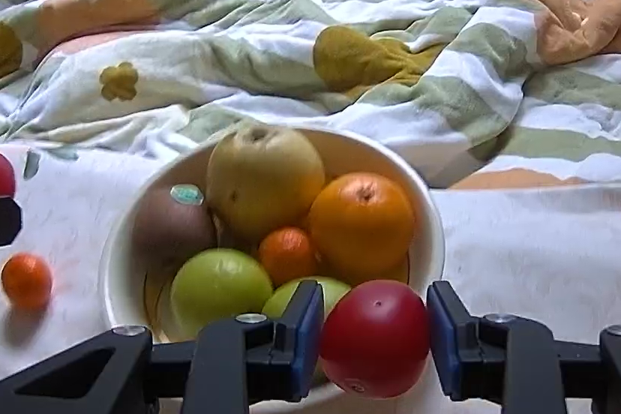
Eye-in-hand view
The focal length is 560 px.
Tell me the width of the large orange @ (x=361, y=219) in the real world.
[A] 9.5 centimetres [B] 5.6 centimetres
[B]
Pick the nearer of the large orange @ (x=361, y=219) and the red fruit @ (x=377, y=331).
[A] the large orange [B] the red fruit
[B]
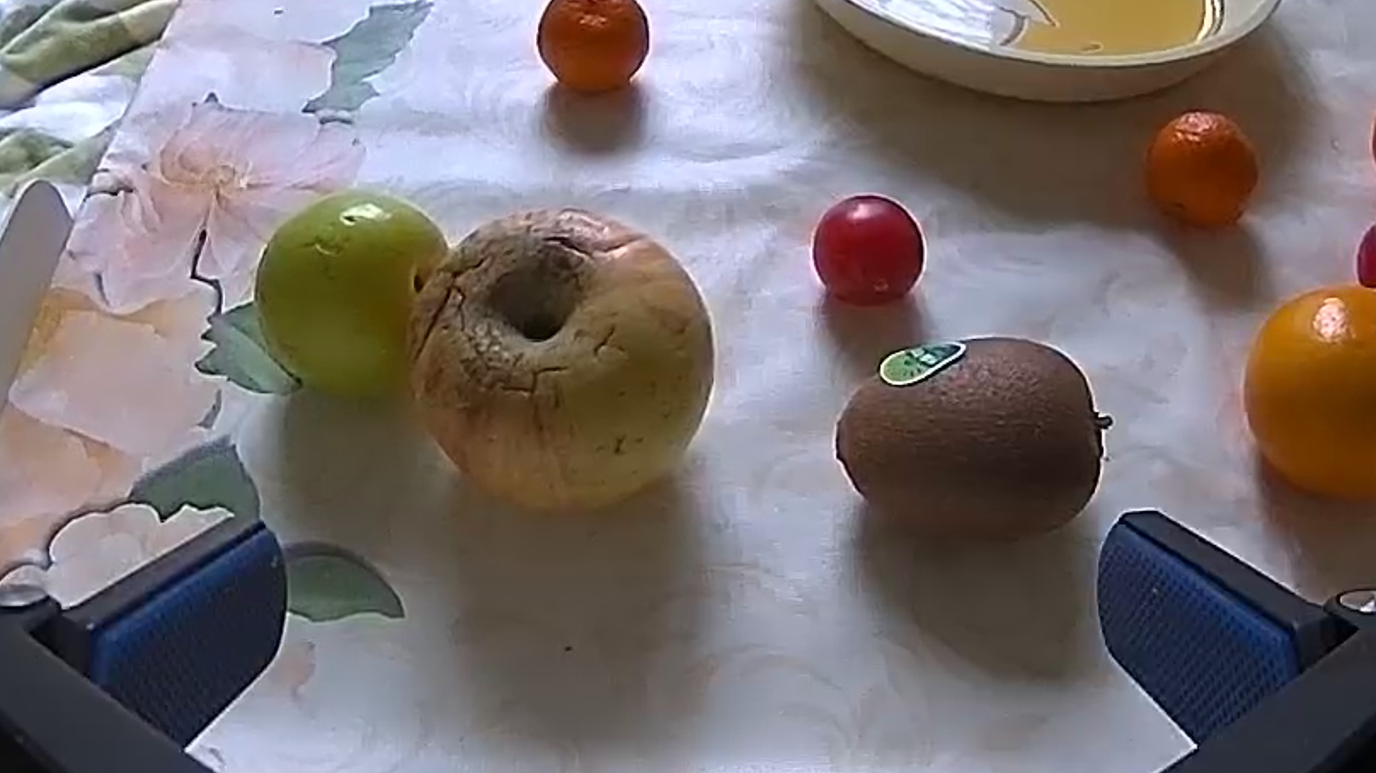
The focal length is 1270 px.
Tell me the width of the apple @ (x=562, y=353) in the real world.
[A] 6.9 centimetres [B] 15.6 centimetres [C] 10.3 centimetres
[A]
